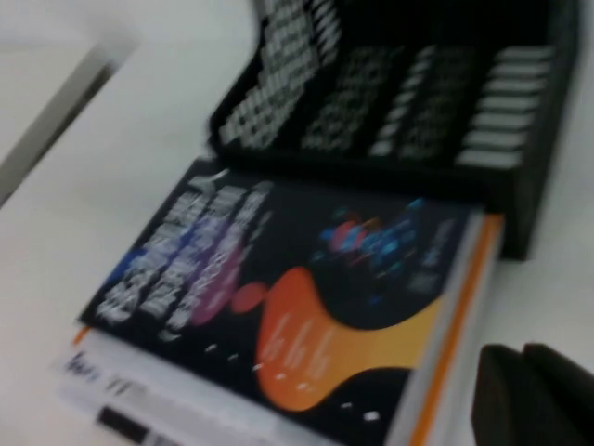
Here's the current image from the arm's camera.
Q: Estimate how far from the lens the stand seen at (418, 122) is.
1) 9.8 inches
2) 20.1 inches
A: 2)
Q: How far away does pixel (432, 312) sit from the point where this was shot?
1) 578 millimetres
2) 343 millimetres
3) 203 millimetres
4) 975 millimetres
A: 2)
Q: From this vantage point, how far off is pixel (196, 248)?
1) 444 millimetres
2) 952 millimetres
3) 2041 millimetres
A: 1)
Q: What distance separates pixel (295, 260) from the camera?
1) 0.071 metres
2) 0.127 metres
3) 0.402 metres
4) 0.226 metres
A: 3)
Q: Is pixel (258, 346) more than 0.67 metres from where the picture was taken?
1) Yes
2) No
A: 2)
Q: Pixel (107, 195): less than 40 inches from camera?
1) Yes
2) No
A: 1)
